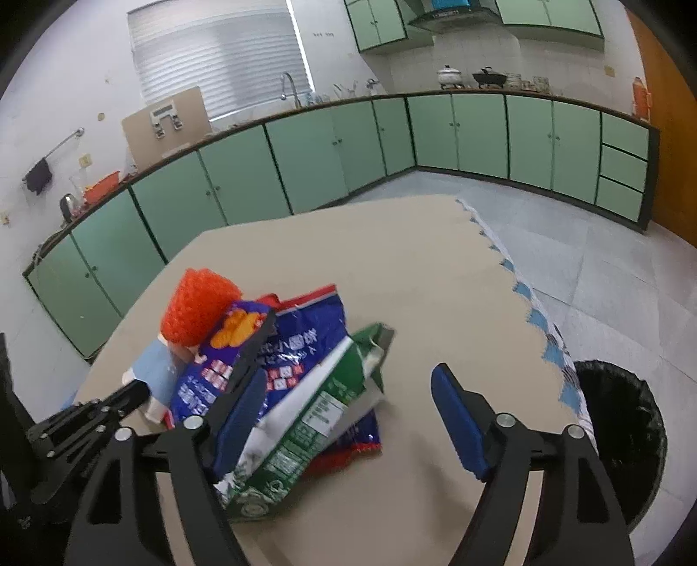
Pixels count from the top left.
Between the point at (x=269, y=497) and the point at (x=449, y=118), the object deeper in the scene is the point at (x=449, y=118).
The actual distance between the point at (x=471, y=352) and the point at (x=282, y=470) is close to 14.9 centimetres.
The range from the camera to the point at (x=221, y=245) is 46.5 centimetres.
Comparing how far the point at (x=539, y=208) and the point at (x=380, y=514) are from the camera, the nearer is the point at (x=380, y=514).
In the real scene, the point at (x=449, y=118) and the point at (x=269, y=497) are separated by 247.7 centimetres, point to point.
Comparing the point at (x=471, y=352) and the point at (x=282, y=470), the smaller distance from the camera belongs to the point at (x=282, y=470).
